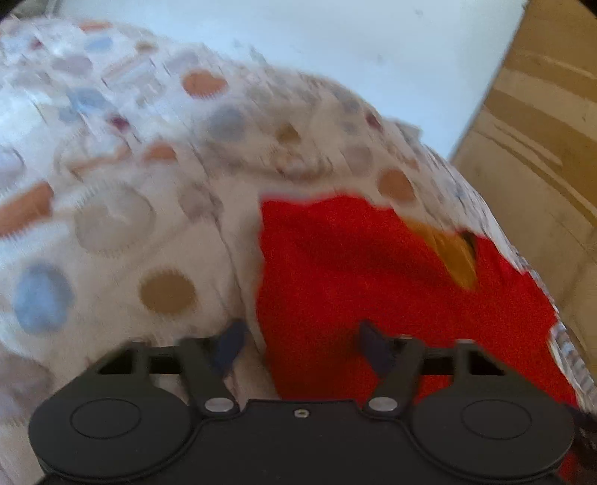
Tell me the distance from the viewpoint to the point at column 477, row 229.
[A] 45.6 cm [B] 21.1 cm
[A] 45.6 cm
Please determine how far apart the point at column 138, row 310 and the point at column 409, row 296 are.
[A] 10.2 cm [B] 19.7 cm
[B] 19.7 cm
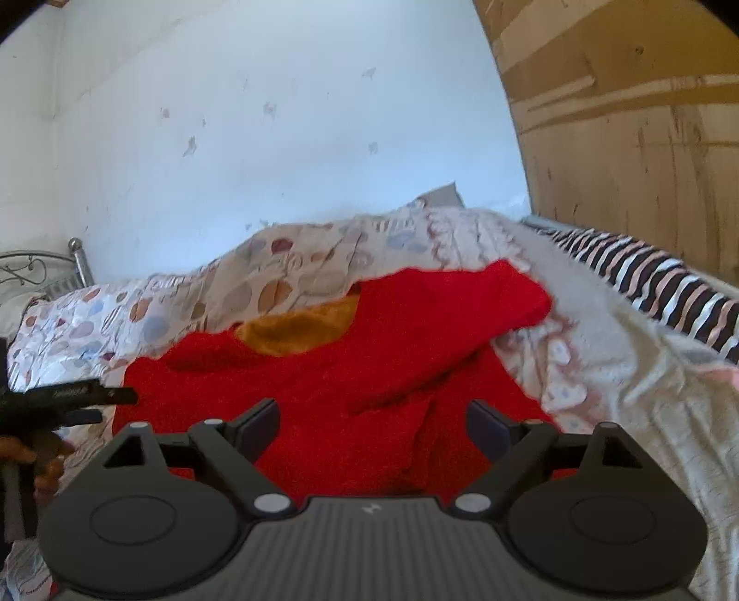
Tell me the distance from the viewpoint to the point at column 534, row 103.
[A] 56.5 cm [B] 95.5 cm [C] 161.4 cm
[B] 95.5 cm
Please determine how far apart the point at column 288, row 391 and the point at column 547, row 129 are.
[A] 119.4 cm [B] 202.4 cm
[A] 119.4 cm
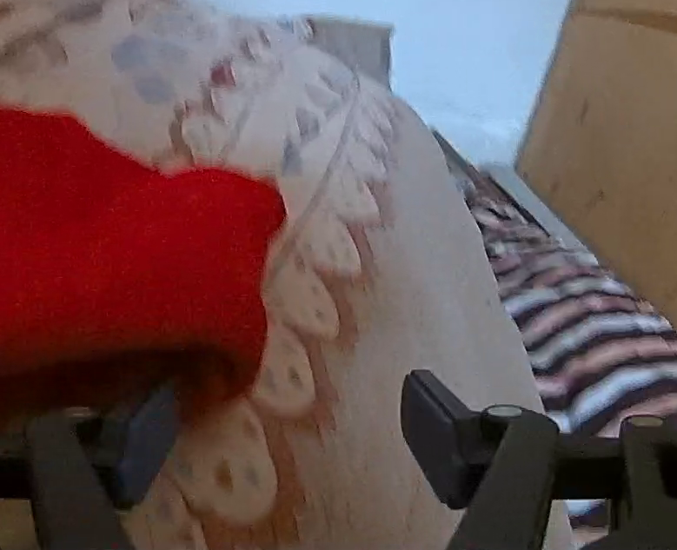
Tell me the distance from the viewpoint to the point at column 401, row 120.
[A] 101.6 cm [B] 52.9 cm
[B] 52.9 cm
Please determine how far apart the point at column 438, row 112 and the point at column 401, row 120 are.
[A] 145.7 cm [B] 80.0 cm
[B] 80.0 cm
